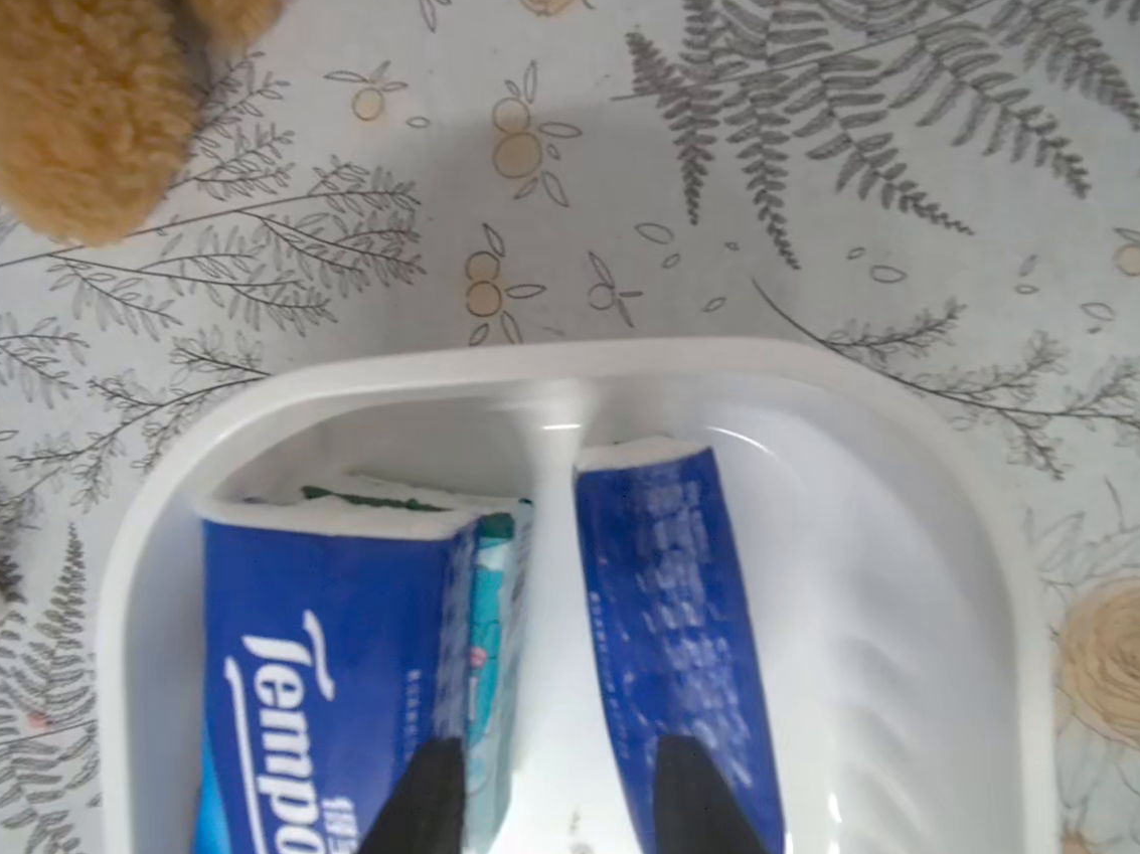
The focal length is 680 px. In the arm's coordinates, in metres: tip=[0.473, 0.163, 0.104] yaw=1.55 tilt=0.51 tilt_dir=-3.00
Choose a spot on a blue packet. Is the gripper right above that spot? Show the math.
Blue packet: at (677, 662)
Where the gripper would land: (589, 608)
Offset right in the image ≈ 0.019 m
Offset up in the image ≈ 0.003 m
Image right, in the arm's axes = (cos(yaw), sin(yaw)) = (cos(1.55), sin(1.55)) = (0.021, 1.000)
Image up, in the arm's axes = (-sin(yaw), cos(yaw)) = (-1.000, 0.021)
Move = offset right · image right + offset up · image up = 0.019 · (0.021, 1.000) + 0.003 · (-1.000, 0.021) = (-0.003, 0.019) m
Goal = tip + move = (0.473, 0.163) + (-0.003, 0.019) = (0.470, 0.182) m
Length of the move = √((-0.003)² + 0.019²) = 0.019 m
Lined up (within 0.02 m)? 0.019 < 0.02, so yes
